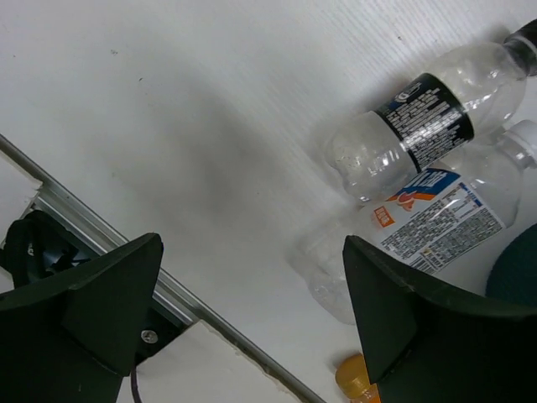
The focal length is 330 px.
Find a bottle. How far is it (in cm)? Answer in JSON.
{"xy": [471, 91], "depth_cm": 19.9}
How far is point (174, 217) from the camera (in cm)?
31.4
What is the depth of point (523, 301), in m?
0.254
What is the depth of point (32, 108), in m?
0.284
